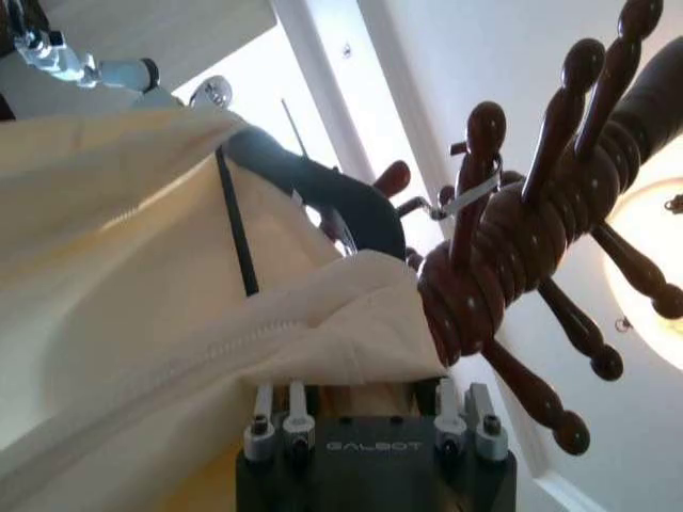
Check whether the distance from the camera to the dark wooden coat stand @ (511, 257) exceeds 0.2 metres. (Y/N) Y.
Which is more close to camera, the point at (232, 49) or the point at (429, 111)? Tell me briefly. The point at (429, 111) is nearer.
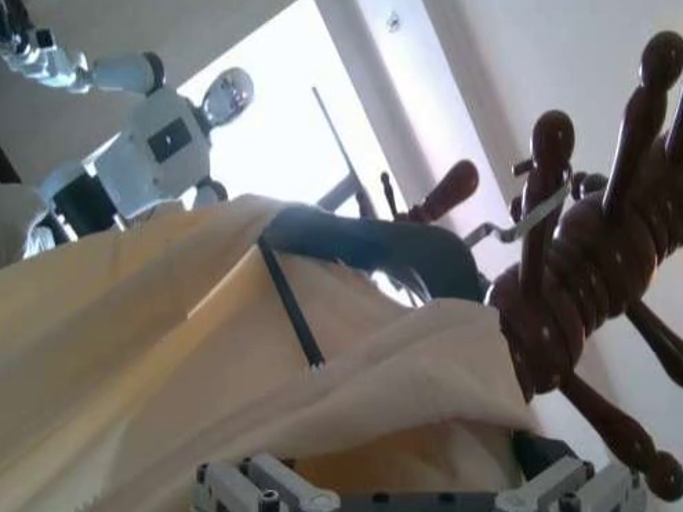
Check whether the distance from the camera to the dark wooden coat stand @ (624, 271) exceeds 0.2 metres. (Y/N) Y.
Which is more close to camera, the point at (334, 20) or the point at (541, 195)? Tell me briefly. The point at (541, 195) is nearer.
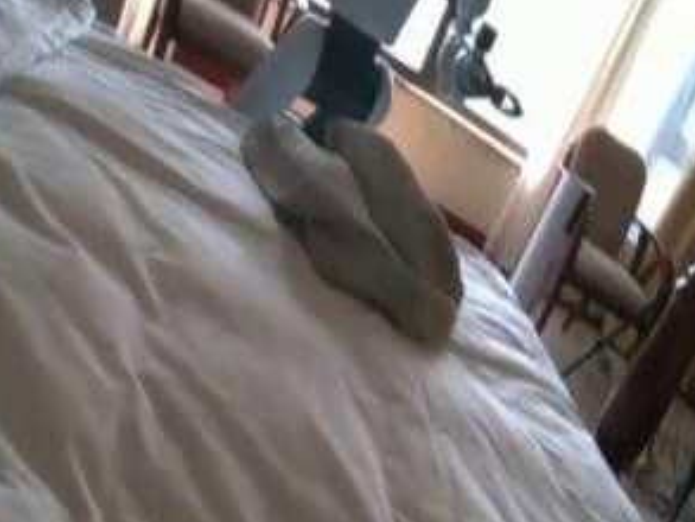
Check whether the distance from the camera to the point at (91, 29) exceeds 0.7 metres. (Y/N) Y.
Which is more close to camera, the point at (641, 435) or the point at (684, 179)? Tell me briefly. The point at (641, 435) is nearer.
